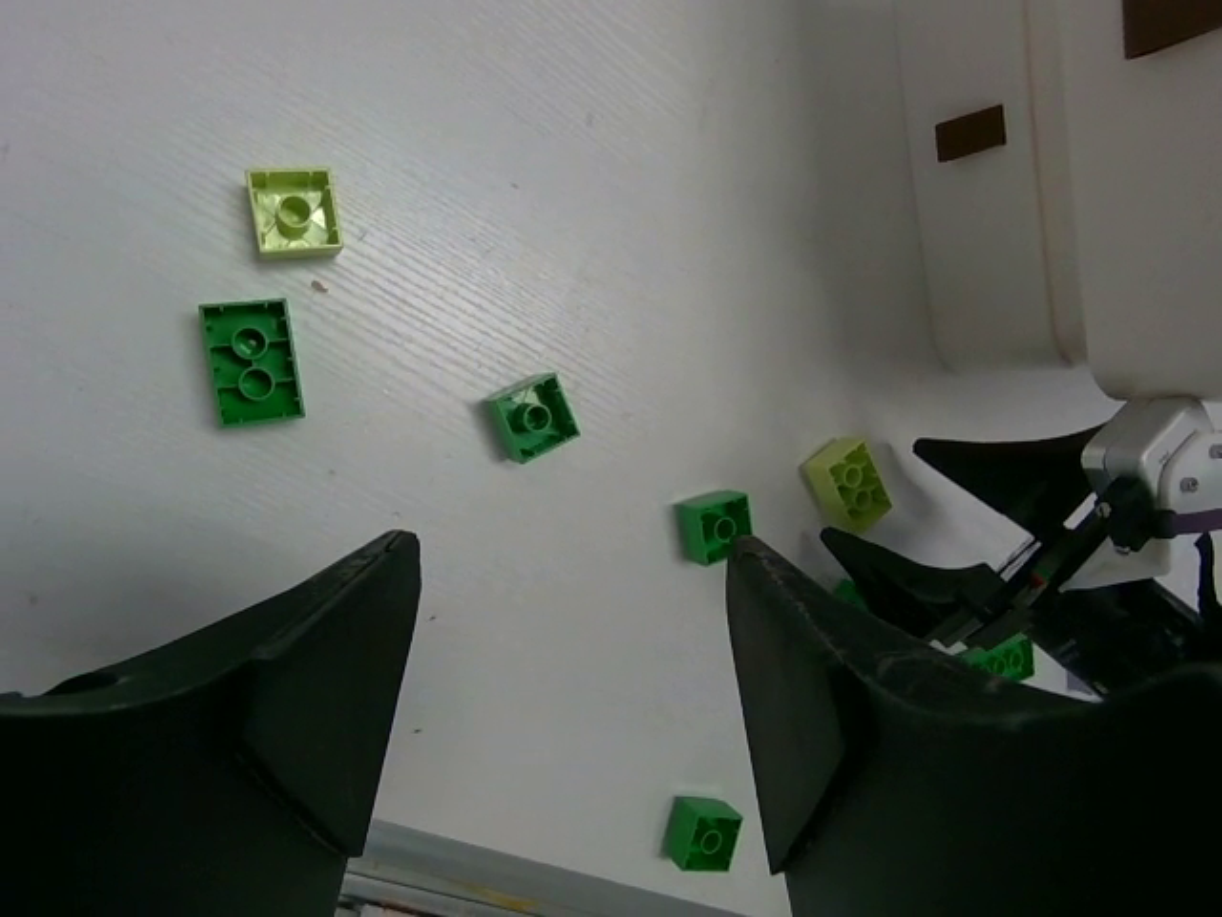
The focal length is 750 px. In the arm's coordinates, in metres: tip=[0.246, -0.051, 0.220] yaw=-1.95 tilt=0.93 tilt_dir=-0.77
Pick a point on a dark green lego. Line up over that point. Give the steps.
Dark green lego: at (249, 335)
Spot straight below the gripper: (375, 482)
Error right in the picture ≈ -0.051 m
Error up in the picture ≈ 0.060 m
Picture right, in the arm's axes = (cos(yaw), sin(yaw)) = (cos(-1.95), sin(-1.95)) = (-0.370, -0.929)
Picture up, in the arm's axes = (-sin(yaw), cos(yaw)) = (0.929, -0.370)
Move = error right · picture right + error up · picture up = -0.051 · (-0.370, -0.929) + 0.060 · (0.929, -0.370) = (0.075, 0.025) m
Goal = tip + move = (0.246, -0.051) + (0.075, 0.025) = (0.321, -0.026) m
Distance to move = √(0.075² + 0.025²) = 0.079 m
Lined up before the move (within 0.02 m)? 0.079 ≥ 0.02, so no
